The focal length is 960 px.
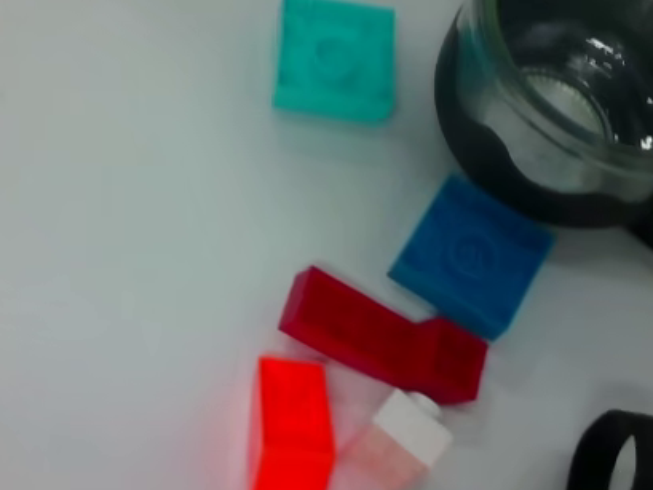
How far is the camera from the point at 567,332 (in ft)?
0.846

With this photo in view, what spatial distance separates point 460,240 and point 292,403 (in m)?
0.063

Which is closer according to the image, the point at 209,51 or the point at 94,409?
the point at 94,409

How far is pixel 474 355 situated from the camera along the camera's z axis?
239 millimetres

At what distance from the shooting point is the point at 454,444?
236 millimetres

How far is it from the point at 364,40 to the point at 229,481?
12.7cm

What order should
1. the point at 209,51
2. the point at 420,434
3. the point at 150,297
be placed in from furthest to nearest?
the point at 209,51 → the point at 150,297 → the point at 420,434

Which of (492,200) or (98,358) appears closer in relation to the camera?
(98,358)

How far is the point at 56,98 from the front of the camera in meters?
0.253

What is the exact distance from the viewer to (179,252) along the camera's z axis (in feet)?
0.793

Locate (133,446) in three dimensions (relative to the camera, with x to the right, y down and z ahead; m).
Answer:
(-0.044, 0.046, 0.219)

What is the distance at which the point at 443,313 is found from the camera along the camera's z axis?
247 millimetres

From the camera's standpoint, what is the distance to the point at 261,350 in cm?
23.6

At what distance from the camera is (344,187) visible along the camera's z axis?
0.261 meters

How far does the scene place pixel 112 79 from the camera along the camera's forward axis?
0.259 m

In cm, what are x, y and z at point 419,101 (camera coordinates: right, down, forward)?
(2.6, -4.1, 27.8)

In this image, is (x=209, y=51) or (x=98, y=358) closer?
(x=98, y=358)

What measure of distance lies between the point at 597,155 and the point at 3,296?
143 mm

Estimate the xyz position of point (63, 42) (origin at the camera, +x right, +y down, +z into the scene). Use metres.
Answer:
(-0.071, -0.055, 0.260)

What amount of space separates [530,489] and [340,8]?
139 millimetres

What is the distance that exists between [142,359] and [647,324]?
0.134 meters

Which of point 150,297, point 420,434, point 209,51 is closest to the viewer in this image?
point 420,434

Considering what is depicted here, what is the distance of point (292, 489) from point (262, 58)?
0.404ft
